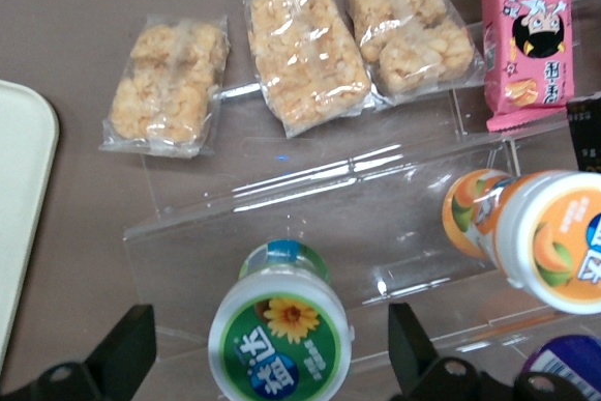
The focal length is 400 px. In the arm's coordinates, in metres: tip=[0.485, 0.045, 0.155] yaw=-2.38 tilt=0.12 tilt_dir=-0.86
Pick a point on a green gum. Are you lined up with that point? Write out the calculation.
Green gum: pixel (278, 340)
Spot straight below the gripper: (275, 307)
Offset right in the image ≈ 0.002 m
Offset up in the image ≈ -0.011 m
Image right, in the arm's axes = (cos(yaw), sin(yaw)) = (cos(-2.38), sin(-2.38)) = (-0.724, -0.690)
Image up, in the arm's axes = (-sin(yaw), cos(yaw)) = (0.690, -0.724)
Move = offset right · image right + offset up · image up = 0.002 · (-0.724, -0.690) + (-0.011) · (0.690, -0.724) = (-0.009, 0.007) m
Target = tip + move = (0.485, 0.045) + (-0.009, 0.007) = (0.476, 0.052) m
Distance to move = √((-0.009)² + 0.007²) = 0.011 m
Lined up (within 0.02 m)? 0.011 < 0.02, so yes
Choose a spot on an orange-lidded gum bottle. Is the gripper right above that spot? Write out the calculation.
Orange-lidded gum bottle: pixel (565, 237)
Spot straight below the gripper: (275, 307)
Offset right in the image ≈ 0.110 m
Offset up in the image ≈ 0.026 m
Image right, in the arm's axes = (cos(yaw), sin(yaw)) = (cos(-2.38), sin(-2.38)) = (-0.724, -0.690)
Image up, in the arm's axes = (-sin(yaw), cos(yaw)) = (0.690, -0.724)
Move = offset right · image right + offset up · image up = 0.110 · (-0.724, -0.690) + 0.026 · (0.690, -0.724) = (-0.062, -0.095) m
Target = tip + move = (0.485, 0.045) + (-0.062, -0.095) = (0.423, -0.050) m
Distance to move = √((-0.062)² + (-0.095)²) = 0.113 m
Lined up (within 0.02 m)? 0.113 ≥ 0.02, so no
